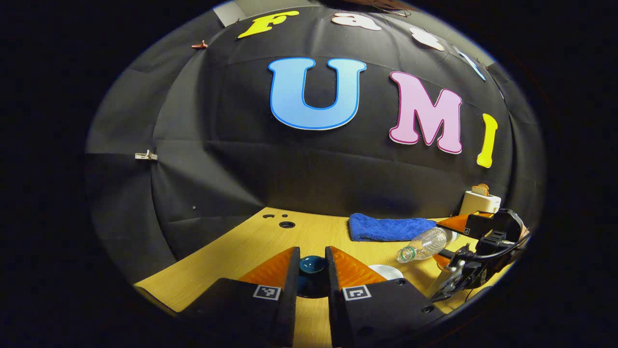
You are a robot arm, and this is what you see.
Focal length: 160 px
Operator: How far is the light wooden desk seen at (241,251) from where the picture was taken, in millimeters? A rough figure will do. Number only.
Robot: 301
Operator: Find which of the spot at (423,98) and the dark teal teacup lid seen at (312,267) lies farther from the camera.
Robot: spot at (423,98)
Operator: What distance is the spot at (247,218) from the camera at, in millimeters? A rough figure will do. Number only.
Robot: 631
